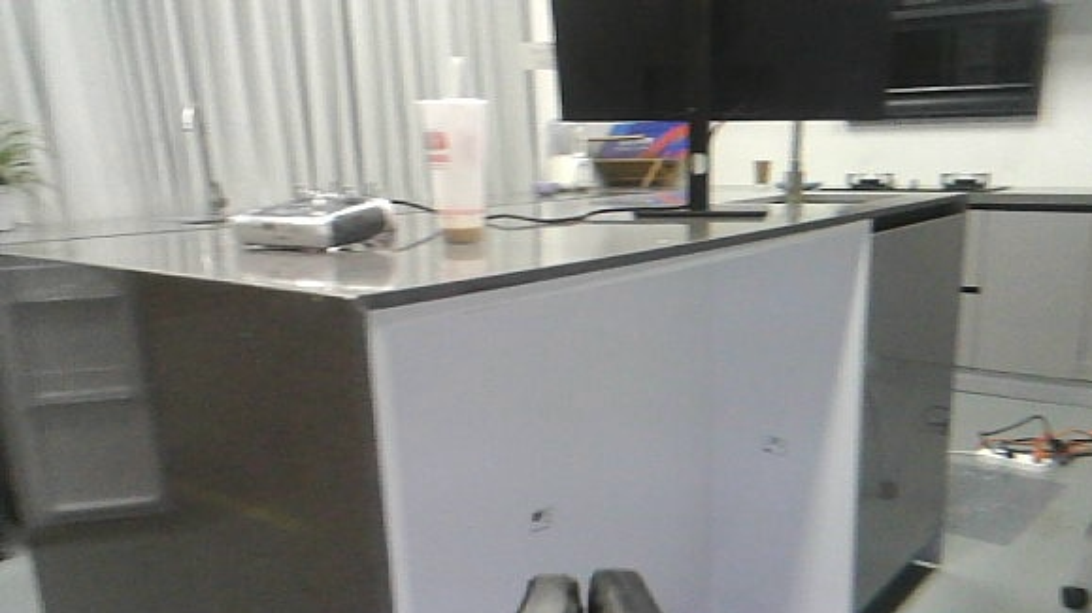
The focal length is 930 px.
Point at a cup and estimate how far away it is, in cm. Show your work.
Location: (455, 159)
Opposite edges: (430, 169), (485, 169)
Apparent span = 485 - 430 = 55 px
Physical span ≈ 7.3 cm
Depth = focal length × physical span / apparent span = 930 × 7.3 / 55 = 123.4 cm
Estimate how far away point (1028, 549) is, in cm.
245.9
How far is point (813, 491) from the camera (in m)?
1.861
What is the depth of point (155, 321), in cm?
98.1
